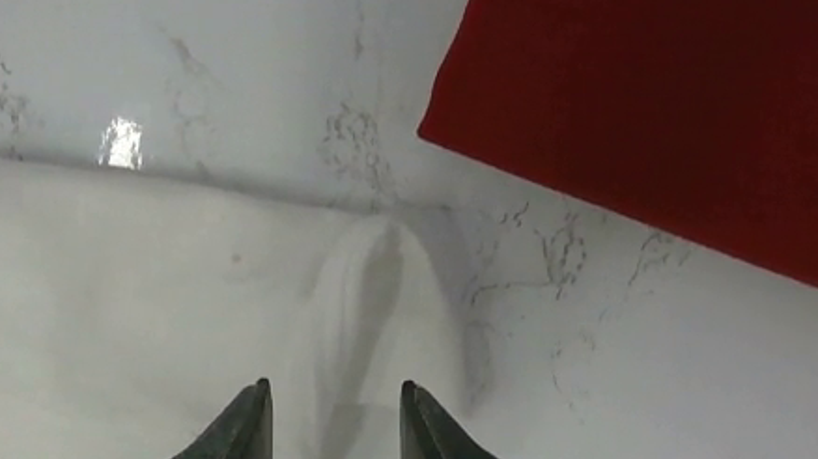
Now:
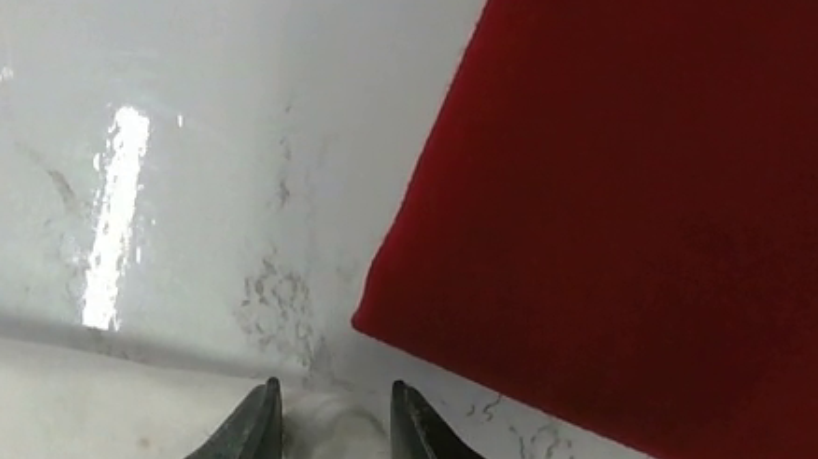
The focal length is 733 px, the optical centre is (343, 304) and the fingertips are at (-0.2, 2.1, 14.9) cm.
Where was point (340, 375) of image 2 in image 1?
[402, 195]
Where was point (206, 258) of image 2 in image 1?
[295, 104]
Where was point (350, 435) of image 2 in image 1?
[407, 246]
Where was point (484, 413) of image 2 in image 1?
[514, 220]
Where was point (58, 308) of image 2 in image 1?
[173, 151]
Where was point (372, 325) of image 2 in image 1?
[433, 133]
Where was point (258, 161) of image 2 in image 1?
[338, 26]
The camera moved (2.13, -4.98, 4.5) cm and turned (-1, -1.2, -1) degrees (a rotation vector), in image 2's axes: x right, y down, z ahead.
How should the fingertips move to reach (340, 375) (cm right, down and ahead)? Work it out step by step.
Match in image 1: (402, 195)
Lens distortion: small
With the camera's turn undone = (402, 195) rotated by (1, 1.2, 1) degrees = (420, 183)
Disparity in y = 183 - 375 = -192 px
Pixels from centre = 183 - 304 = -121 px
Depth = (focal length * move down - pixels from centre * move ahead) / disparity = (733 * (-4.98) - (-121) * 4.5) / (-192) = (-3650.34 - (-544.5)) / (-192) = -3105.84 / (-192) = 16.2 cm
Right of the camera = (x - centre x) * depth / focal length = (340 - 343) * 16.2 / 733 = -0.1 cm
Down from the camera = (y - centre y) * depth / focal length = (375 - 304) * 16.2 / 733 = 1.6 cm
From the fingertips = (right, down, depth) - fingertips = (-0.1, 1.6, 16.2) - (-0.2, 2.1, 14.9) = (0.1, -0.5, 1.3) cm
Between the fingers? maybe
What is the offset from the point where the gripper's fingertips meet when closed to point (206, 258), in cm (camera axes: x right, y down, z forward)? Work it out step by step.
Match in image 1: (295, 104)
Lens distortion: small
With the camera's turn undone = (295, 104) rotated by (1, 1.2, 1) degrees = (314, 90)
Disparity in y = 90 - 258 = -168 px
Pixels from centre = 90 - 304 = -214 px
Depth = (focal length * move down - pixels from centre * move ahead) / disparity = (733 * (-4.98) - (-214) * 4.5) / (-168) = (-3650.34 - (-963)) / (-168) = -2687.34 / (-168) = 16.0 cm
Right of the camera = (x - centre x) * depth / focal length = (206 - 343) * 16.0 / 733 = -3.0 cm
Down from the camera = (y - centre y) * depth / focal length = (258 - 304) * 16.0 / 733 = -1.0 cm
From the fingertips = (right, down, depth) - fingertips = (-3.0, -1.0, 16.0) - (-0.2, 2.1, 14.9) = (-2.8, -3.1, 1.1) cm
Between the fingers? no
